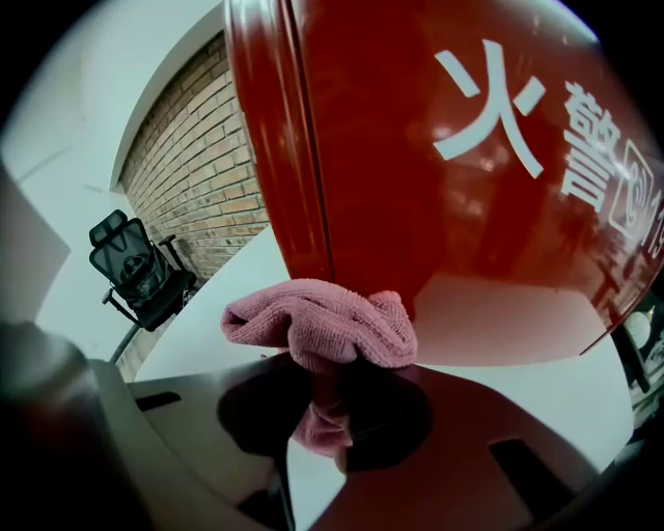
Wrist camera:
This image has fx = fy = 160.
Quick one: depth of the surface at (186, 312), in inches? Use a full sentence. Seen from the camera, the surface at (186, 312) lies at a depth of 9.1 inches.
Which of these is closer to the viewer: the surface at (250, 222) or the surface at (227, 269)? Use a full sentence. The surface at (250, 222) and the surface at (227, 269) differ in depth, and the closer of them is the surface at (227, 269).
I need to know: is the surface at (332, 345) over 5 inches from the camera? No
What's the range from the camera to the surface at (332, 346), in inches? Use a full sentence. In this image, the depth of the surface at (332, 346) is roughly 2.7 inches.
